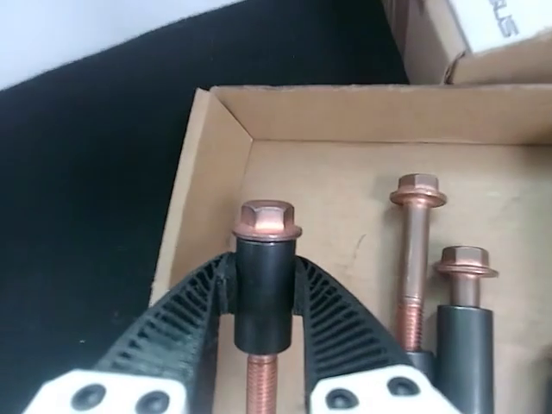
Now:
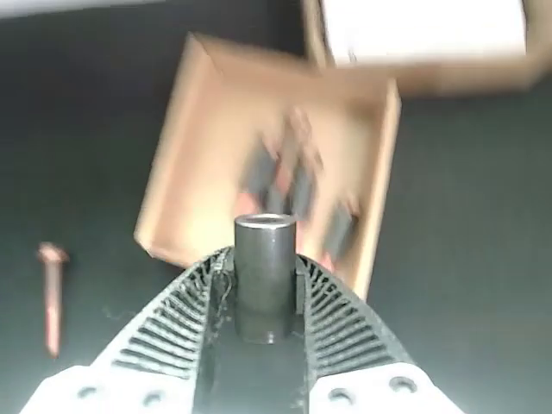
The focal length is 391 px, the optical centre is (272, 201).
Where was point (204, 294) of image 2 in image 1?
on the gripper
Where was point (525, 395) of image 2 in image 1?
out of view
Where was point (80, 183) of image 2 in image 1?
[77, 330]
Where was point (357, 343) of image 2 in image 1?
on the gripper
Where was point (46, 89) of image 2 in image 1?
[26, 175]
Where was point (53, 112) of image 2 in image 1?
[36, 210]
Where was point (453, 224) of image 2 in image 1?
out of view
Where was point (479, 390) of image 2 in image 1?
out of view
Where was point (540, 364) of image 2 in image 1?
out of view
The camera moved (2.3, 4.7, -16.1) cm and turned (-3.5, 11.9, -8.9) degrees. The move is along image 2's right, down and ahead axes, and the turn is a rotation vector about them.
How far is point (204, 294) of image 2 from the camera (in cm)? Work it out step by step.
Match in image 1: it moves with the camera, so can't triangulate
Depth ≈ 10.6 cm
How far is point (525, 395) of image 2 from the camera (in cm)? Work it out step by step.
Match in image 1: out of view, so can't triangulate
Depth ≈ 27.6 cm
